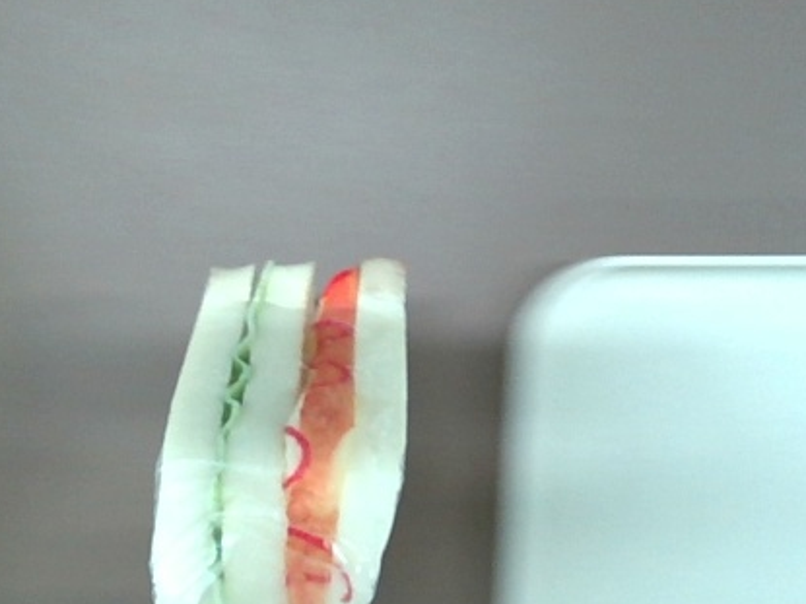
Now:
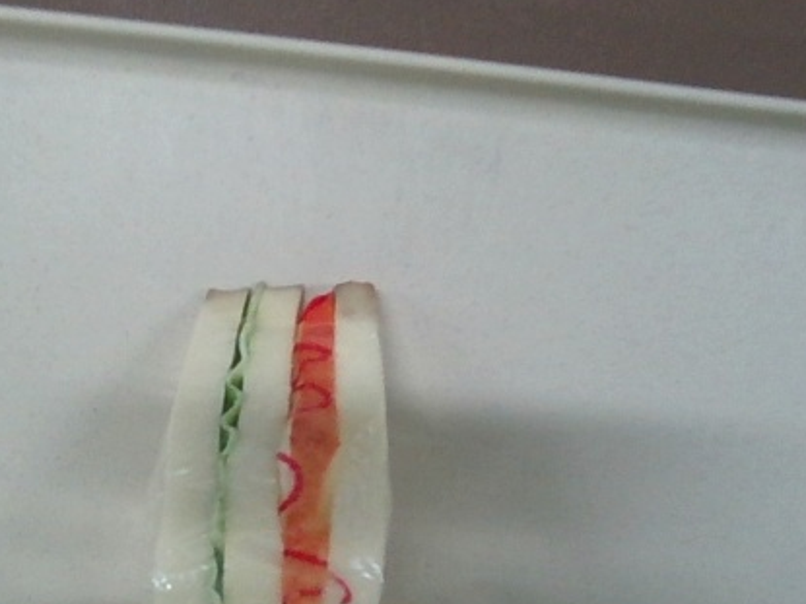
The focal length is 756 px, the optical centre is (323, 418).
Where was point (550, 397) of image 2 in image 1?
out of view
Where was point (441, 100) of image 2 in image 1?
out of view
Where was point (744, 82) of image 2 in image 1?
out of view
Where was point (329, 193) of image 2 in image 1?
out of view
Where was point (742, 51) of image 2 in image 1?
out of view
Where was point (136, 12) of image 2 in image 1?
out of view
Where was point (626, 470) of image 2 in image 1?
out of view
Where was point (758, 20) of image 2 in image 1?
out of view
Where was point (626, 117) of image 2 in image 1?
out of view
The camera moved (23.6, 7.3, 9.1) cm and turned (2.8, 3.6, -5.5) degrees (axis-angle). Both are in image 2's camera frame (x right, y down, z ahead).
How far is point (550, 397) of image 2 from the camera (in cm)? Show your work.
In image 1: out of view, so can't triangulate
Estimated depth ≈ 21.2 cm
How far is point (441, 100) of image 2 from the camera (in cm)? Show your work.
In image 1: out of view, so can't triangulate
Estimated depth ≈ 19.7 cm
